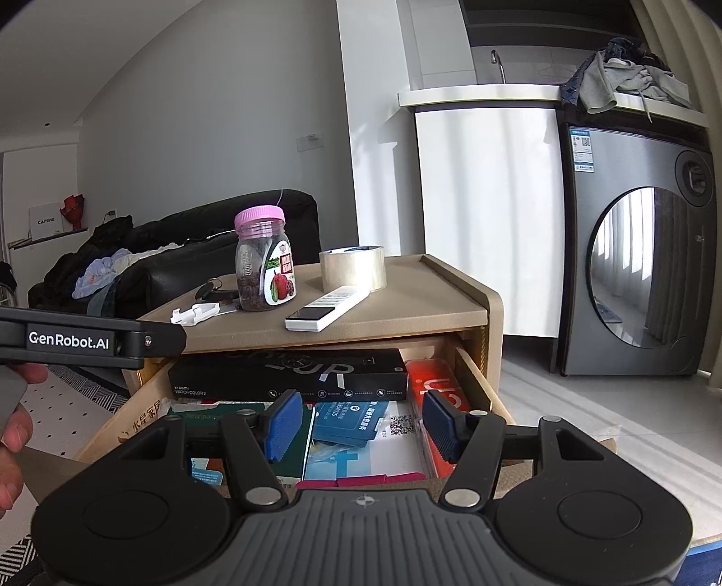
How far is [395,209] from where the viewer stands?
3.782 feet

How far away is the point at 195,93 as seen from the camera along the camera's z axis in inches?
70.94

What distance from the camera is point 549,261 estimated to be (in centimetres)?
90.4

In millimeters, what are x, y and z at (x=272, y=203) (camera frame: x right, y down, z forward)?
(-419, -549, 1475)

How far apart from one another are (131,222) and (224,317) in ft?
9.113

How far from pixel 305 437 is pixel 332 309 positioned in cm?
12.3

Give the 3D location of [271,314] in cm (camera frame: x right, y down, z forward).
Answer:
(-10.1, -0.6, 36.9)

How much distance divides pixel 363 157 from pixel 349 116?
0.578 ft

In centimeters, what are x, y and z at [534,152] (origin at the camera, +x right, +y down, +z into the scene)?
(51.4, -49.8, 81.1)

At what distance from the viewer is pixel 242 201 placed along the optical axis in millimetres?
1625

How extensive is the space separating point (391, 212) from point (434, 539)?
3.929 ft

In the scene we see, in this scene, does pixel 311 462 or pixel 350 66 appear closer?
pixel 311 462

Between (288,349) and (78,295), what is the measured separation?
166.2cm

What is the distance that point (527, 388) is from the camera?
3.094 feet

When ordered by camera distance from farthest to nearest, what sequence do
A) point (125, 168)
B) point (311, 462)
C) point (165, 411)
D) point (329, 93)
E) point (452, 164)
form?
point (125, 168)
point (329, 93)
point (452, 164)
point (165, 411)
point (311, 462)

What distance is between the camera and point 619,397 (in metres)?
0.789

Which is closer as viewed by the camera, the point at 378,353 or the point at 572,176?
the point at 378,353

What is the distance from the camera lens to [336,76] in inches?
57.95

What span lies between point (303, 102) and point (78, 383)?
1.907 metres

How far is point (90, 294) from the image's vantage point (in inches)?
49.08

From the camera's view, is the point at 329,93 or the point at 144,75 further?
the point at 144,75

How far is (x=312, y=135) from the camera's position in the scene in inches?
64.66

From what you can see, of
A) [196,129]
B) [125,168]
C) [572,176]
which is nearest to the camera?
[572,176]
